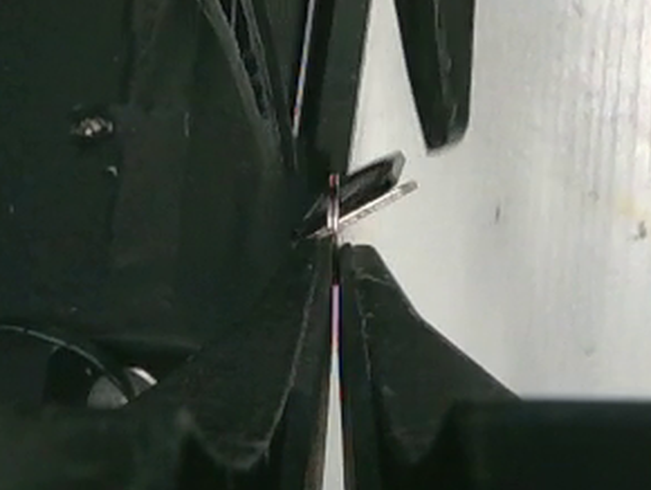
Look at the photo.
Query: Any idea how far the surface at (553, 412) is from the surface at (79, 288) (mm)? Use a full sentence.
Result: The segment joining the surface at (553, 412) and the surface at (79, 288) has a length of 330 millimeters.
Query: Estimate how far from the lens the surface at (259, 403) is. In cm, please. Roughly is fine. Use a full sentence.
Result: From the lens, the surface at (259, 403) is about 8 centimeters away.
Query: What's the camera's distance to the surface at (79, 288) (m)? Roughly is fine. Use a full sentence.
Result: The surface at (79, 288) has a depth from the camera of 0.35 meters.
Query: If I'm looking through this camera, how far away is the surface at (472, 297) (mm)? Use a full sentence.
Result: From the viewpoint of this photo, the surface at (472, 297) is 322 millimeters away.
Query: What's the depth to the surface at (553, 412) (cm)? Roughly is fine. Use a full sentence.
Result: The estimated depth of the surface at (553, 412) from the camera is 3 centimeters.
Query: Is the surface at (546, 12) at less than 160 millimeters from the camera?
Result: No.
